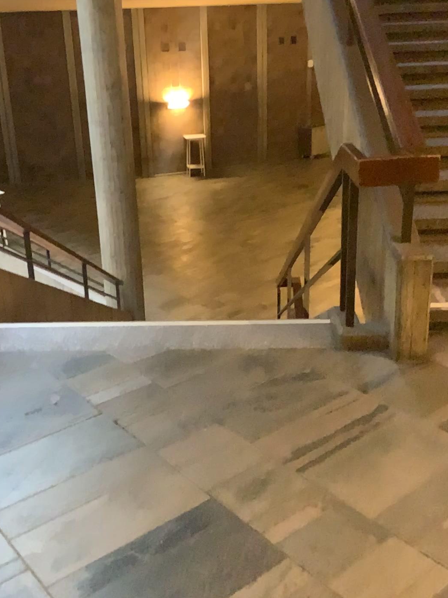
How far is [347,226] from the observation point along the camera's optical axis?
318cm

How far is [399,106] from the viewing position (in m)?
3.23

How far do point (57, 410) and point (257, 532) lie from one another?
42.4 inches

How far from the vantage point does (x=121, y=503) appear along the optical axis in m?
2.26

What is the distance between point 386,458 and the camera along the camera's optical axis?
2.48 metres

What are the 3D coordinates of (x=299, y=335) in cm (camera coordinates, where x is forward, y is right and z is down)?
(343, 37, 18)

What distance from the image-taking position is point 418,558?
2.02 m

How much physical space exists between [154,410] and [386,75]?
2.04 metres

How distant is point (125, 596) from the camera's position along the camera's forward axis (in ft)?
6.22

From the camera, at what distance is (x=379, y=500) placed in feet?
7.43

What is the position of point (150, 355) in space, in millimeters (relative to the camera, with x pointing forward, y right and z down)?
(3296, -351, 270)

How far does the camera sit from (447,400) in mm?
2836

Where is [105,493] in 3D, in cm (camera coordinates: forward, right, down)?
(231, -40, 65)

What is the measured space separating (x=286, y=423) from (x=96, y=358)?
1043mm

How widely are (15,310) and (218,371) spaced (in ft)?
5.12

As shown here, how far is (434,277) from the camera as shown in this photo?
3.74 metres

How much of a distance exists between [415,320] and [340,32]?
1.90 metres
